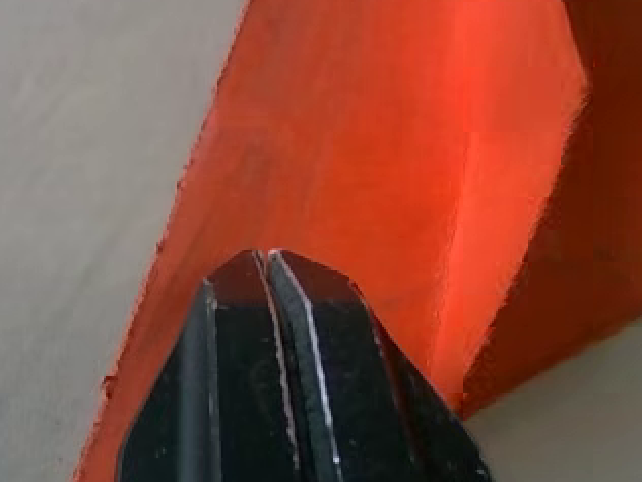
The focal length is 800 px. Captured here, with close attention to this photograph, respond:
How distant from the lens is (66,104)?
0.364 ft

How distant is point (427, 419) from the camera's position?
7.0cm

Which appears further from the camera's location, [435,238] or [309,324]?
[435,238]

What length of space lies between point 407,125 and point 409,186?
0.011m

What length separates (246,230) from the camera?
0.106 m

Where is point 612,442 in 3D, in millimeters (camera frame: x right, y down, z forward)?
(35, 25, 105)

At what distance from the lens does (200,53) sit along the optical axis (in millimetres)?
119

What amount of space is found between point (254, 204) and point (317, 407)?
0.047 m

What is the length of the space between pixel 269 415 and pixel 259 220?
0.046m

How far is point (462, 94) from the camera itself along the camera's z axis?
126 mm

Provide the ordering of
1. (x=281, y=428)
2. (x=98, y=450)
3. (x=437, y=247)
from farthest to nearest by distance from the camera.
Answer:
(x=437, y=247) → (x=98, y=450) → (x=281, y=428)

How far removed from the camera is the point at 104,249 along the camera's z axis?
102 mm

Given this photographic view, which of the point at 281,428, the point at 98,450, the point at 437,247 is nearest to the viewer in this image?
the point at 281,428

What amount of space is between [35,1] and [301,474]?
8.9 centimetres

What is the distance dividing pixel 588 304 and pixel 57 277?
2.72 inches

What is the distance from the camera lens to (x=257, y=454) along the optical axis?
62 millimetres

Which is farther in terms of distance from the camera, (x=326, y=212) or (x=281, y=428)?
(x=326, y=212)

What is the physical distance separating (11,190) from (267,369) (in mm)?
53

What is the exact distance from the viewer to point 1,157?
0.105 metres

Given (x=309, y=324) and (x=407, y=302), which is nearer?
(x=309, y=324)

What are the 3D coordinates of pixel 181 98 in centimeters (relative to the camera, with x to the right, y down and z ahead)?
(-2.0, -2.1, 11.5)

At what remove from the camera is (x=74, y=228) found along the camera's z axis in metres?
0.103

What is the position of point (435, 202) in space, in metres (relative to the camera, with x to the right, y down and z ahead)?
(0.016, -0.005, 0.116)
